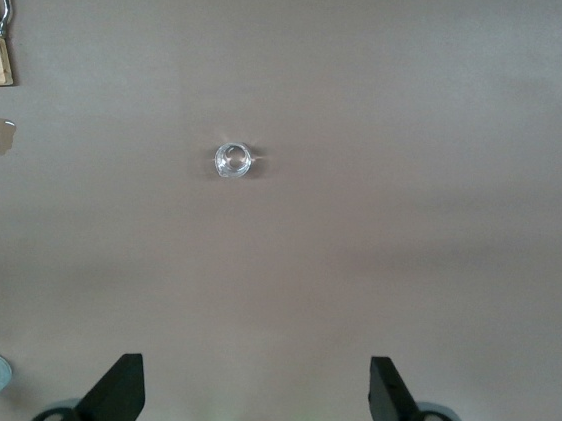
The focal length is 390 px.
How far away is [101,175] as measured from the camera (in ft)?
1.97

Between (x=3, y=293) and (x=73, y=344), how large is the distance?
14.2 cm

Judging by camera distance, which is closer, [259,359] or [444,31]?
[444,31]

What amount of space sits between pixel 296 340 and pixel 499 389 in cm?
39.7

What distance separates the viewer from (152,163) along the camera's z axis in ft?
1.96

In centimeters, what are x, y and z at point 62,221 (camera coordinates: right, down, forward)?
(-34.8, 1.8, 61.7)

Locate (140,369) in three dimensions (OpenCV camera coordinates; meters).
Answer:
(-0.054, 0.061, 0.147)

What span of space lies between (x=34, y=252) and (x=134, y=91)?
31.2cm

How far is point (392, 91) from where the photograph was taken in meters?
0.57

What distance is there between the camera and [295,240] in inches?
24.74

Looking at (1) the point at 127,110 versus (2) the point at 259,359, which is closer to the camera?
(1) the point at 127,110

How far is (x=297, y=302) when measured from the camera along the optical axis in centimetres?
65.4

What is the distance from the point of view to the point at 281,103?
0.58 meters

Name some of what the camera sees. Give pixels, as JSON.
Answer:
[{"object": "small clear glass", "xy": [232, 159]}]

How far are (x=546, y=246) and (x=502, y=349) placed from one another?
202 millimetres

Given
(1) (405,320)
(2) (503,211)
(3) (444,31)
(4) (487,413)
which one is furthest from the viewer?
(4) (487,413)

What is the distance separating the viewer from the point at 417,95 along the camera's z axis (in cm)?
57.7

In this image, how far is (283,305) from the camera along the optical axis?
656mm
